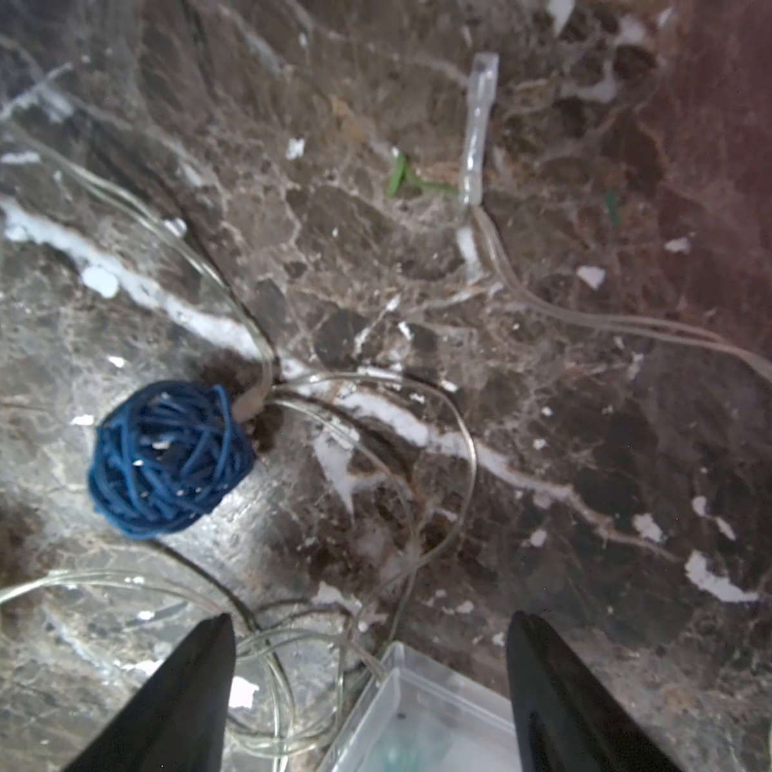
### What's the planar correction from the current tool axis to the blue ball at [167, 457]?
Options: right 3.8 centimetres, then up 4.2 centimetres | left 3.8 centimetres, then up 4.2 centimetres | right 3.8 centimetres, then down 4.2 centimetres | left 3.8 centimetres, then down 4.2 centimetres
left 3.8 centimetres, then up 4.2 centimetres

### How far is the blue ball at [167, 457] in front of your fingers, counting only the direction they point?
0.5 centimetres

